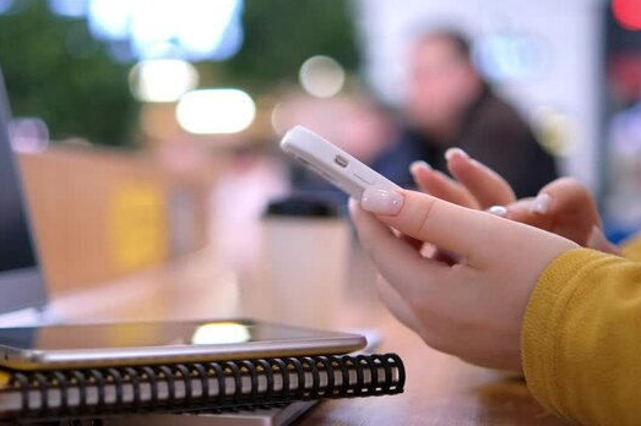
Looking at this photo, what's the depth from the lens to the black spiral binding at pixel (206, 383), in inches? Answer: about 19.9 inches
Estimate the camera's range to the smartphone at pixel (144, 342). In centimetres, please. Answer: about 53.7 centimetres
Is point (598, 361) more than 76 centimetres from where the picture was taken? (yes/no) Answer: no
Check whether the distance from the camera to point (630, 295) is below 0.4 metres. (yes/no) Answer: no
